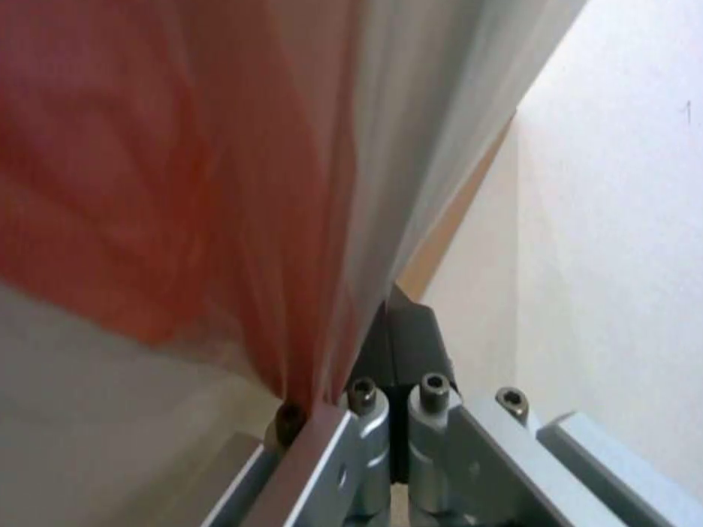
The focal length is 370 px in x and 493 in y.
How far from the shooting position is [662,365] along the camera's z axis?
0.485 m

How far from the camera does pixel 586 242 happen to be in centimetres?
52.1

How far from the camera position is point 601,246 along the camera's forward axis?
1.676 feet

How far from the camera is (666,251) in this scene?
0.473m

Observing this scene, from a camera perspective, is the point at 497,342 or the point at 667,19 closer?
the point at 667,19

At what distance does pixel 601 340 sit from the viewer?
0.521m

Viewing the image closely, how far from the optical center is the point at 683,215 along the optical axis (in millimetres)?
460

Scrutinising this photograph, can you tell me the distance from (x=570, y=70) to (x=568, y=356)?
0.315m

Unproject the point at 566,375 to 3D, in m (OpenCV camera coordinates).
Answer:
(0.329, 0.129, 0.550)

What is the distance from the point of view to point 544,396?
1.866 feet

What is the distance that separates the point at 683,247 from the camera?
0.463 metres

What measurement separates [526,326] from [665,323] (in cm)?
17.3

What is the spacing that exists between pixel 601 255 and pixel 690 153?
135mm

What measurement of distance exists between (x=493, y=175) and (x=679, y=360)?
1.016 ft

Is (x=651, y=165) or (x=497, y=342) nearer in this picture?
(x=651, y=165)

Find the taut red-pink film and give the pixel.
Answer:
(181, 179)

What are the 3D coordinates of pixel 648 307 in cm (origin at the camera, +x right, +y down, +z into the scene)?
(40.6, 4.5, 48.8)
